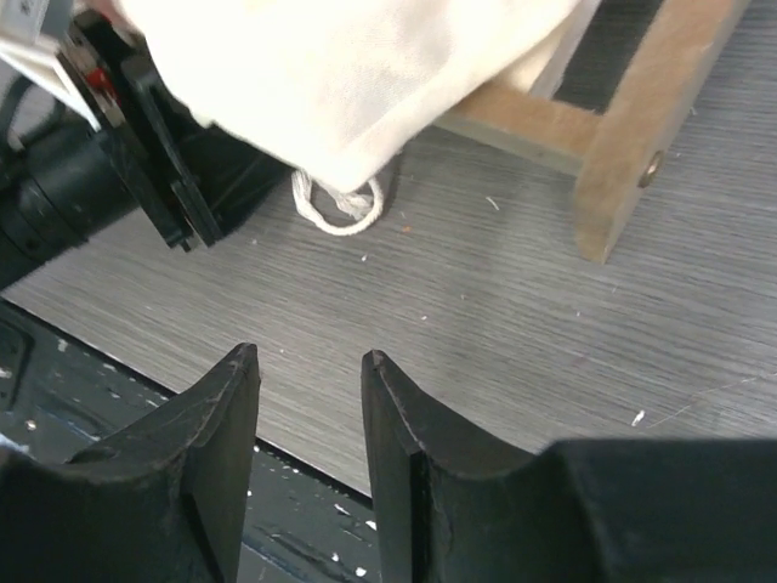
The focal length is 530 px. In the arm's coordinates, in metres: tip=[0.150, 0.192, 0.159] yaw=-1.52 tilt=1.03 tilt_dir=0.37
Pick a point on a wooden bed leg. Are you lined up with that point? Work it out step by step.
Wooden bed leg: pixel (691, 27)
Spot straight below the gripper: (444, 350)
Gap right in the image ≈ 0.094 m
Gap up in the image ≈ 0.073 m
Image right, in the arm's axes = (cos(yaw), sin(yaw)) = (cos(-1.52), sin(-1.52)) = (0.051, -0.999)
Image up, in the arm's axes = (-sin(yaw), cos(yaw)) = (0.999, 0.051)
Move = gap right × image right + gap up × image up = 0.094 × (0.051, -0.999) + 0.073 × (0.999, 0.051) = (0.078, -0.090) m
New position = tip + move = (0.150, 0.192) + (0.078, -0.090) = (0.228, 0.102) m
Length of the move = √(0.078² + (-0.090)²) = 0.119 m
Lined up (within 0.02 m)? 0.119 ≥ 0.02, so no
